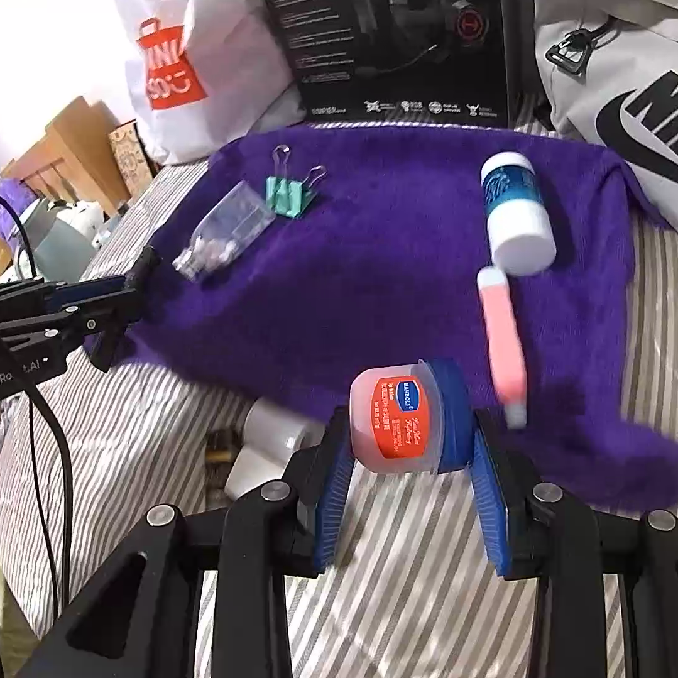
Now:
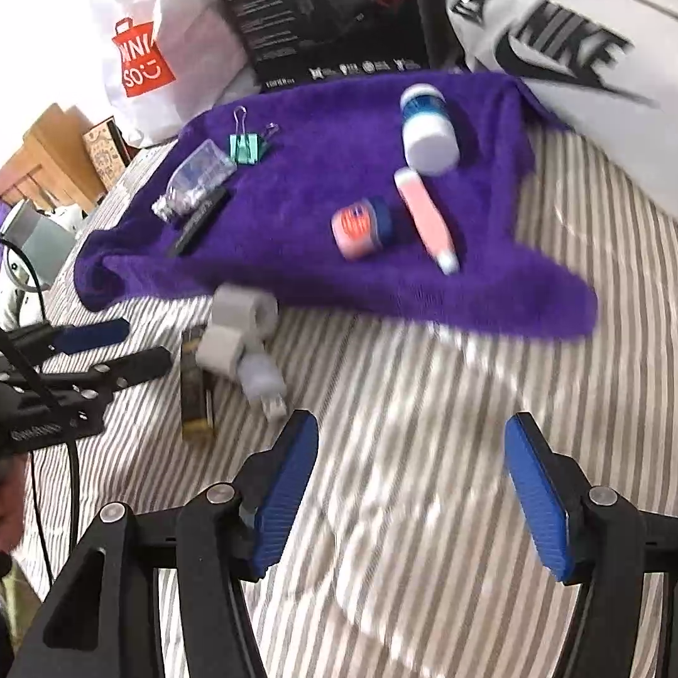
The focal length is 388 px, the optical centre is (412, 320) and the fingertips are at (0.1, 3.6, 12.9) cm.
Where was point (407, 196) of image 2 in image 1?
[487, 305]
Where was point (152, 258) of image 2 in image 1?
[172, 327]
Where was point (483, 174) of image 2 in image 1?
[580, 281]
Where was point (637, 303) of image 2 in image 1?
out of view
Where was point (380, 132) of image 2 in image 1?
[451, 197]
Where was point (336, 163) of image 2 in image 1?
[397, 230]
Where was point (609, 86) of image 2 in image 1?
out of view
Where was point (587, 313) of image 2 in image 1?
out of view
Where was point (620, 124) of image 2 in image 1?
out of view
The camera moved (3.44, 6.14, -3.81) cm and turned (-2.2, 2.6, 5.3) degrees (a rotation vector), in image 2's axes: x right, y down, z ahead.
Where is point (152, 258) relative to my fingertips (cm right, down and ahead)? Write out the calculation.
Same point in image 1: (172, 327)
Lens distortion: too large to triangulate
Estimated depth ≈ 23.2 cm
Right of the camera ≈ -18.8 cm
Down from the camera ≈ -4.5 cm
From the fingertips = (right, down, depth) - fingertips = (-18.8, -4.5, 23.2) - (0.1, 3.6, 12.9) = (-18.9, -8.1, 10.3) cm
Would closing now pinch that exact spot? no
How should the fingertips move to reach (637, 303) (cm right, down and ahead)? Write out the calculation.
Same point in image 1: out of view, so can't triangulate
Estimated depth ≈ 18.9 cm
Right of the camera ≈ 12.5 cm
Down from the camera ≈ -1.0 cm
From the fingertips = (right, down, depth) - fingertips = (12.5, -1.0, 18.9) - (0.1, 3.6, 12.9) = (12.4, -4.6, 6.0) cm
Would closing now pinch that exact spot? no
